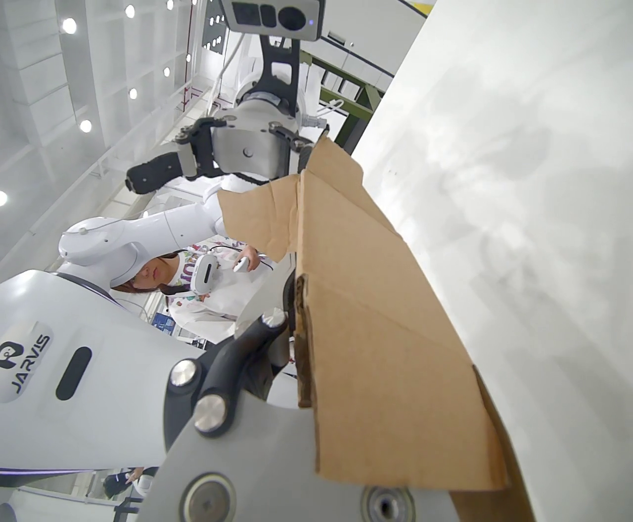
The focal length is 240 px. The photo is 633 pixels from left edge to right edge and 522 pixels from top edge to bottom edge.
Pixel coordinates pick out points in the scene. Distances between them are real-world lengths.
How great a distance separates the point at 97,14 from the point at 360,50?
4991 millimetres

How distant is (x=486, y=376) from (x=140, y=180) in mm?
309

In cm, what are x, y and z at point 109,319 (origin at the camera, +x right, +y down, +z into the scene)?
(-31.8, 11.4, 35.9)

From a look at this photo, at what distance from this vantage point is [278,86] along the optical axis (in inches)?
8.77

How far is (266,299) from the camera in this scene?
9.3 centimetres

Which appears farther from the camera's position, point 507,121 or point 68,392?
point 68,392

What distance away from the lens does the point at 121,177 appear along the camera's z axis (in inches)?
191.21

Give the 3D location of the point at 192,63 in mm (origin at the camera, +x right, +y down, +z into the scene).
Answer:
(-2899, -4604, 5618)

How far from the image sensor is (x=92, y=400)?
296 millimetres

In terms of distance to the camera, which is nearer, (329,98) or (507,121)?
(507,121)

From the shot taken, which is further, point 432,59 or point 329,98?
point 329,98

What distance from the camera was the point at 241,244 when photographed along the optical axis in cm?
98.3

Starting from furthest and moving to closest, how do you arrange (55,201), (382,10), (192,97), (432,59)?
(192,97), (55,201), (382,10), (432,59)

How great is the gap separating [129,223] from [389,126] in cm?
55.3

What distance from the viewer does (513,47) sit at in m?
0.217

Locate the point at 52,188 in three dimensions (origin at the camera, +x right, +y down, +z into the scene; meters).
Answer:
(-4.285, -0.990, 3.640)

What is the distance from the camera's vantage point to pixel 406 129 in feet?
1.250

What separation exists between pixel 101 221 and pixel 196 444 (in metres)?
0.573

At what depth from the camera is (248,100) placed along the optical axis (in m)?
0.210

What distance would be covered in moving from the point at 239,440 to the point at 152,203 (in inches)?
240.41

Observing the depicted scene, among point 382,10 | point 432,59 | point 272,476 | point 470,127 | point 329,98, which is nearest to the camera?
point 272,476

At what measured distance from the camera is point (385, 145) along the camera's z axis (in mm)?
436

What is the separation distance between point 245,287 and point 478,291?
827 mm
